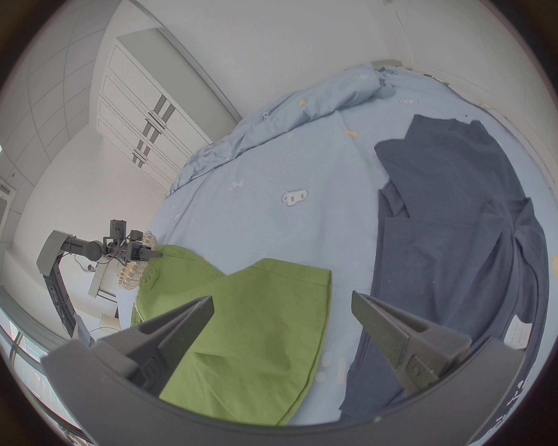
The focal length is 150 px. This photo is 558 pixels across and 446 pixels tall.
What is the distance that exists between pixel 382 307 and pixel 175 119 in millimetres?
1668

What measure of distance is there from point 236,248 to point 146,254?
12.57 inches

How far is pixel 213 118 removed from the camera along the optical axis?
1.200m

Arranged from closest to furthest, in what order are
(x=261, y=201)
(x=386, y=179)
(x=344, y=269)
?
(x=344, y=269) → (x=386, y=179) → (x=261, y=201)

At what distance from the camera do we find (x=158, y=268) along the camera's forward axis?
365 mm

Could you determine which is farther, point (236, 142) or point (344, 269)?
point (236, 142)

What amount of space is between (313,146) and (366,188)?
7.74 inches

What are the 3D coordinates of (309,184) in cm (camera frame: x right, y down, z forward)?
(5.7, -7.0, 26.4)

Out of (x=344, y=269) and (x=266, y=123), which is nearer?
(x=344, y=269)

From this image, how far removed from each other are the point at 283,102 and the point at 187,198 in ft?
2.045

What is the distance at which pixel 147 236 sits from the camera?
46.7cm

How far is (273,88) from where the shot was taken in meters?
1.096

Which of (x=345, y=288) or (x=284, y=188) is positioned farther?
(x=284, y=188)

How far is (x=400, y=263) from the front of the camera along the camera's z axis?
12.0 centimetres

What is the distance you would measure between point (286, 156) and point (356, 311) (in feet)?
1.197

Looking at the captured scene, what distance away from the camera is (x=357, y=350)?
10.2 cm

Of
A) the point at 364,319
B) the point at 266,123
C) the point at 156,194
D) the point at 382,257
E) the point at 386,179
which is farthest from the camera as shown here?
the point at 156,194

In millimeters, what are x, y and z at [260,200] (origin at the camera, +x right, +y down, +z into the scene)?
(-37, -49, 316)

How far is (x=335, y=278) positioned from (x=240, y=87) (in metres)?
1.743

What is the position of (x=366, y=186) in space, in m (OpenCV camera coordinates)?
(0.129, -0.054, 0.198)

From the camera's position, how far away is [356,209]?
0.189 metres

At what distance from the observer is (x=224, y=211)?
1.235 feet

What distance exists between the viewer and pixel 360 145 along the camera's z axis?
252mm
